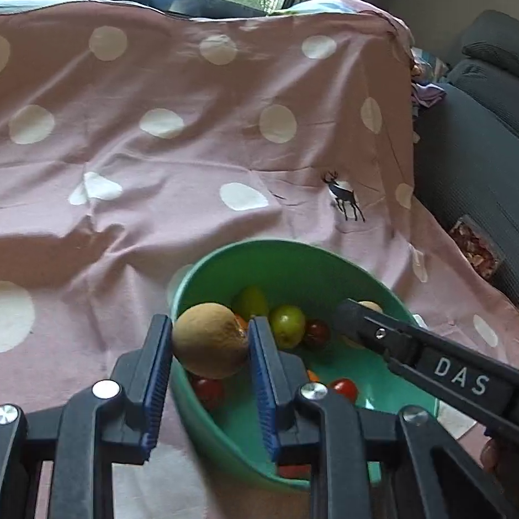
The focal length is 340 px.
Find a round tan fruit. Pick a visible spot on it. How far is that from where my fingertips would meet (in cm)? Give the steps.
Where the fingertips would meet: at (213, 330), depth: about 13.1 cm
Round tan fruit: at (209, 339), depth: about 11.0 cm
Ahead = object depth - fingertip depth = 11.0 - 13.1 = -2.1 cm
Right of the fingertips: about -0.1 cm
Down from the fingertips: about -0.2 cm
Distance = sqrt(ahead^2 + right^2 + down^2) = sqrt((-2.1)^2 + (-0.1)^2 + (-0.2)^2) = 2.1 cm
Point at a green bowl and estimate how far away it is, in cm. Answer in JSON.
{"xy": [302, 262], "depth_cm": 29.3}
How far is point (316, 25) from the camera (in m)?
0.561
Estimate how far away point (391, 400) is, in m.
0.236
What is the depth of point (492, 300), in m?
0.468
